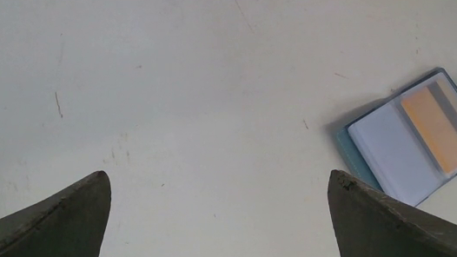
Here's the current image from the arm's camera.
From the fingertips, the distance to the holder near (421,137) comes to 11.9in.
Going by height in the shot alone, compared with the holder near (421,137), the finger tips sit lower.
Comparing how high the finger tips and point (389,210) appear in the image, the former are higher.
